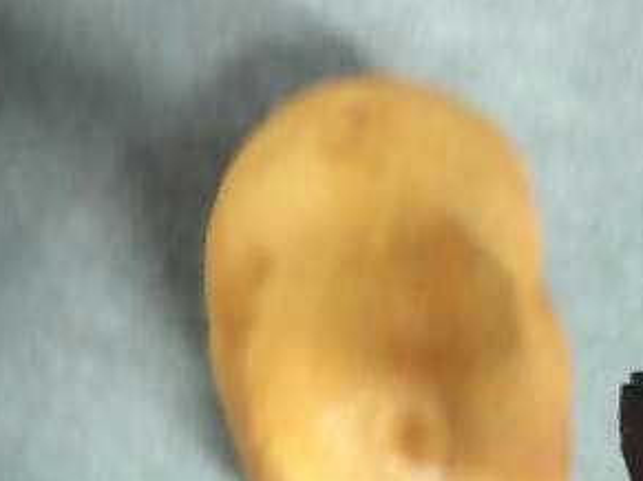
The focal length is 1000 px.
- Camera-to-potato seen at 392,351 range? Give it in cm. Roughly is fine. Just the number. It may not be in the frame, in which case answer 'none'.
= 15
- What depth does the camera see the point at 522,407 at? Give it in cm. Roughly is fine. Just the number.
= 15
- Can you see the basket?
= nope
